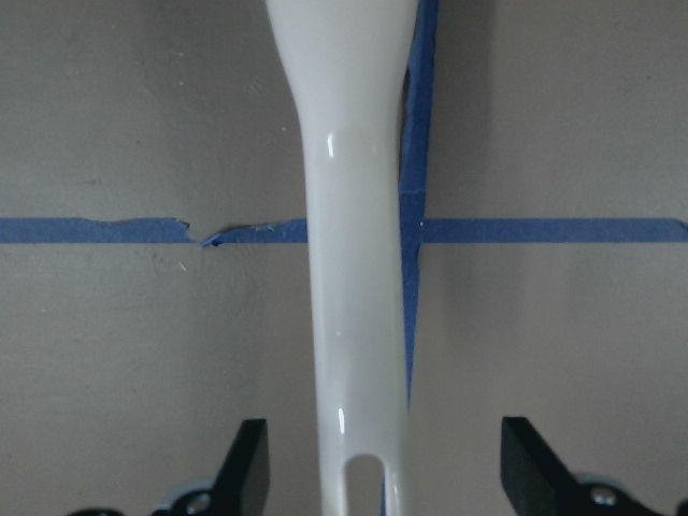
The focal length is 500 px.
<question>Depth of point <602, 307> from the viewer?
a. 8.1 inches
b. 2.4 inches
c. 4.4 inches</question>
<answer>a</answer>
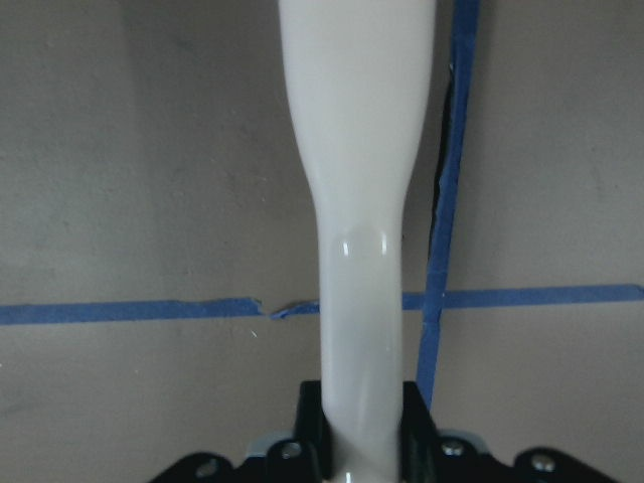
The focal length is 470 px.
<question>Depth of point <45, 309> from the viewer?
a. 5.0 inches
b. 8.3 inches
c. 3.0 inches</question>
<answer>b</answer>
